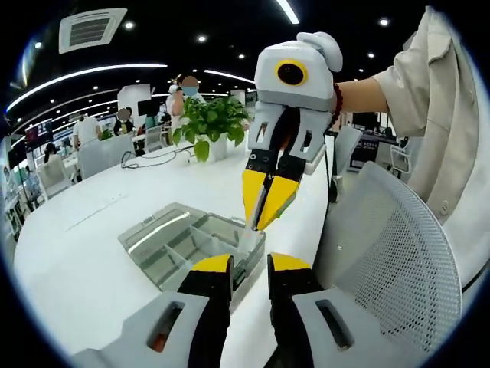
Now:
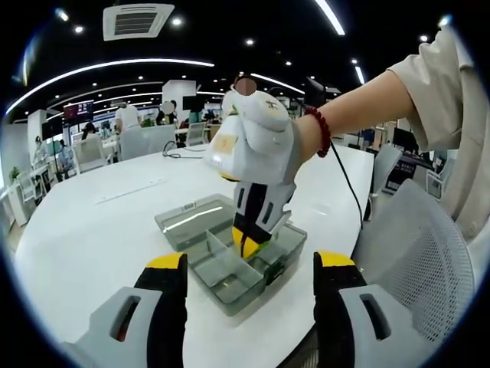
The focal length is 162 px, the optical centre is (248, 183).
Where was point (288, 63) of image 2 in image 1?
[241, 56]
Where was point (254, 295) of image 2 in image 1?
hidden
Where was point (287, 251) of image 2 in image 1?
[246, 254]
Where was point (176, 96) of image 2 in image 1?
[131, 103]
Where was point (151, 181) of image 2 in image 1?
[112, 198]
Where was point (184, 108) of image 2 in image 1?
[140, 113]
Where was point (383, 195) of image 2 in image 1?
[348, 174]
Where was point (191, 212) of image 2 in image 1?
[152, 226]
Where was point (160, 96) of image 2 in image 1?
[116, 104]
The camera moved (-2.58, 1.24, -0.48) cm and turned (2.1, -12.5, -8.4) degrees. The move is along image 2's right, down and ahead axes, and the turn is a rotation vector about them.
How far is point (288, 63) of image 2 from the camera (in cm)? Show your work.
Match in image 1: (241, 56)
Lens distortion: too large to triangulate
Depth by eye ~ 386.2 cm
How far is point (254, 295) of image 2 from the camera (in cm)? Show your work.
Match in image 1: hidden, so can't triangulate
Depth by eye ~ 15.9 cm
